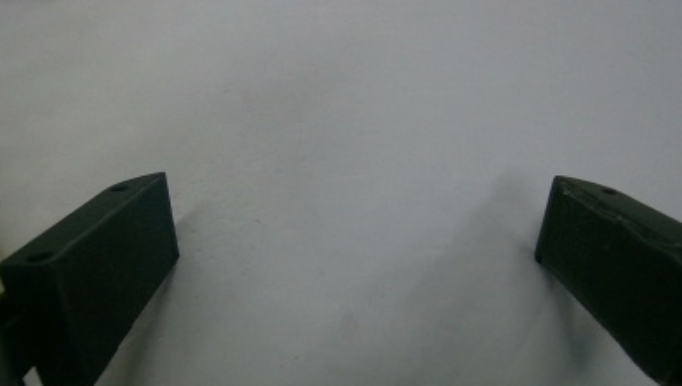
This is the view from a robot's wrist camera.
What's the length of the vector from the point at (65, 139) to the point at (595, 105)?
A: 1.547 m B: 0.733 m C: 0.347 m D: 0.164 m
D
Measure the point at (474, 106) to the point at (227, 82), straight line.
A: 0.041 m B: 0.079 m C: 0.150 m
B
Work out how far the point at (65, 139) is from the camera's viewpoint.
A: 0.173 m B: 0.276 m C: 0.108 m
C
